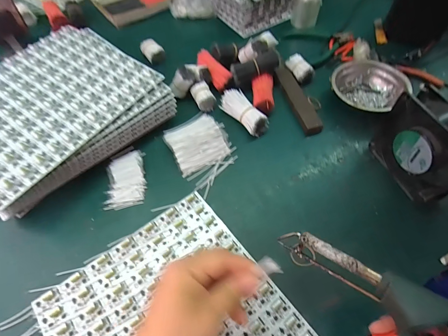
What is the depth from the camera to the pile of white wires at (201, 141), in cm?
45.4
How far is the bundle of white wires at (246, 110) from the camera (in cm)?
47.3
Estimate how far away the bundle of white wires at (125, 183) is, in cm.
42.2
